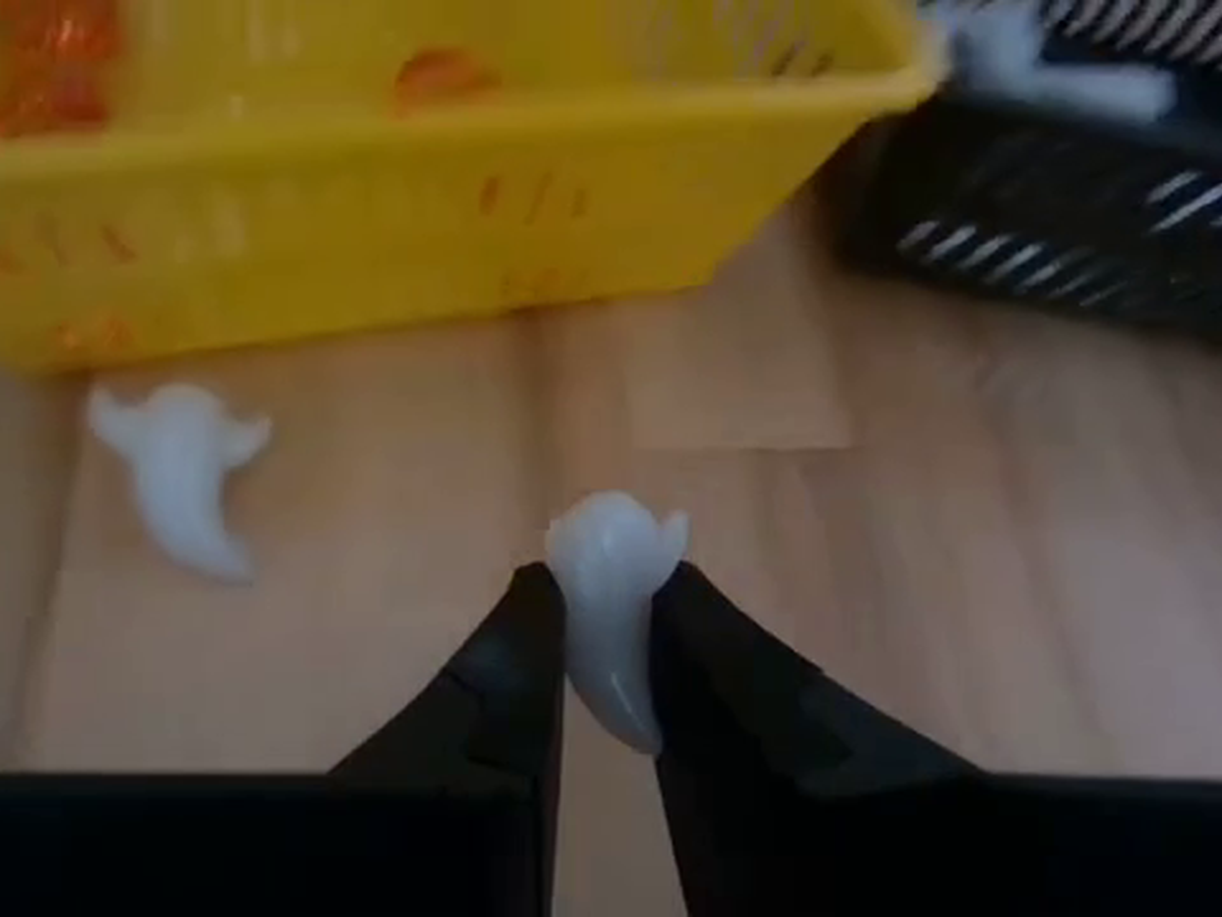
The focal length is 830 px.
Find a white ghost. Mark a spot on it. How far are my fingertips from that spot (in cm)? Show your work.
Where the fingertips would meet: pixel (594, 603), depth ~ 10.9 cm
White ghost: pixel (609, 612), depth ~ 10.0 cm
Forward = object depth - fingertip depth = 10.0 - 10.9 = -0.9 cm
Right of the fingertips ~ 0.1 cm
Down from the fingertips ~ 0.0 cm
Total distance = sqrt(forward**2 + right**2 + down**2) = sqrt((-0.9)**2 + 0.1**2 + 0.0**2) = 0.9 cm
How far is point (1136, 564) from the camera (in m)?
0.151
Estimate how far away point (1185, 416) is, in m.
0.167
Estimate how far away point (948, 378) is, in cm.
16.3
